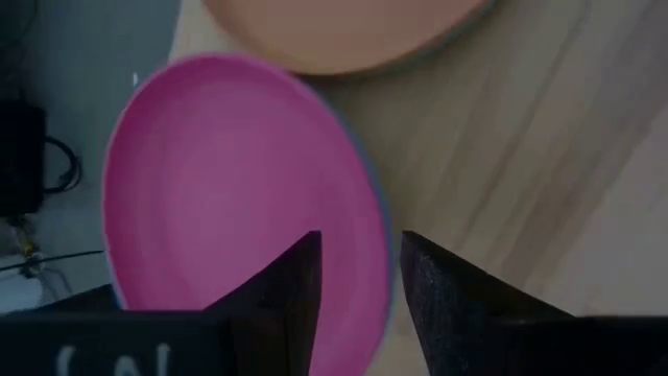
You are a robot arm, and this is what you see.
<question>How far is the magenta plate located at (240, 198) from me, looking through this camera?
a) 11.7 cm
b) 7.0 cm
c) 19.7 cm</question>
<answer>c) 19.7 cm</answer>
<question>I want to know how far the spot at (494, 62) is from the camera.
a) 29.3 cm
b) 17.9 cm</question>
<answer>b) 17.9 cm</answer>
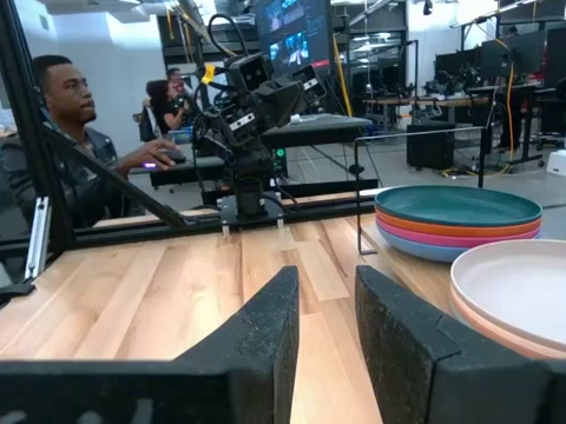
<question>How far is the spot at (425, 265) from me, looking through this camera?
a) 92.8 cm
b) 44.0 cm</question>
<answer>b) 44.0 cm</answer>
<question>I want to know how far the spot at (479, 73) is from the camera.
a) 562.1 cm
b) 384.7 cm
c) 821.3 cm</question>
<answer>b) 384.7 cm</answer>
